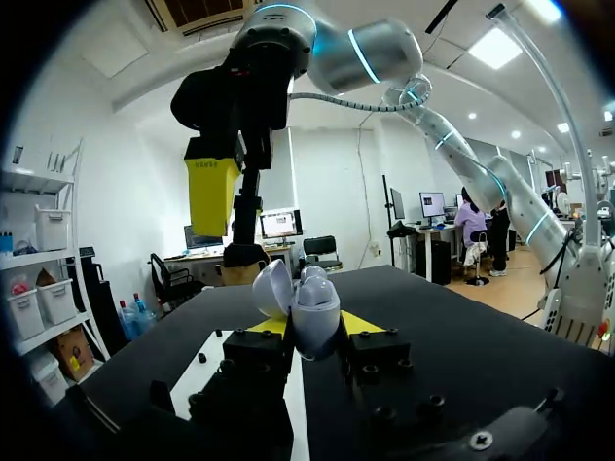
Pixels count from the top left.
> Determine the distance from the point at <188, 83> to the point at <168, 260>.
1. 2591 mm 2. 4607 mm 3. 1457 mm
1.
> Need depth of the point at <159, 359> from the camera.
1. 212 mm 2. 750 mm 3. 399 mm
1.
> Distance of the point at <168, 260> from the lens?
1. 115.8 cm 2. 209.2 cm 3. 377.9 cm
2.
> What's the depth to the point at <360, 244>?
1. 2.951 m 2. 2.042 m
1.
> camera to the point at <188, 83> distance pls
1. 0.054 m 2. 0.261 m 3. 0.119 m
3.
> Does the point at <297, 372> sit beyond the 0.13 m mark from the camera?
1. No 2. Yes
2.
